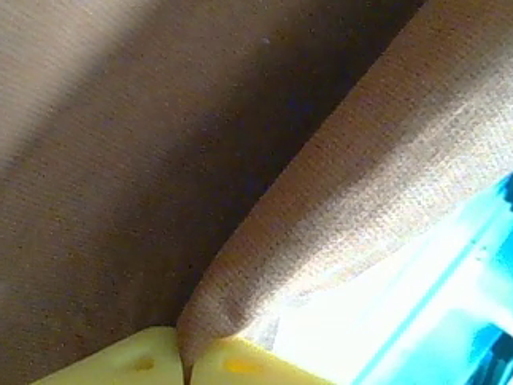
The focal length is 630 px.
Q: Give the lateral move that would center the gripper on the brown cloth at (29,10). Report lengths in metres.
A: Left by 0.02 m
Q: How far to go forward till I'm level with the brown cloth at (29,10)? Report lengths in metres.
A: 0.01 m
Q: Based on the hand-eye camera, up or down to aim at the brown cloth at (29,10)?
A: Up
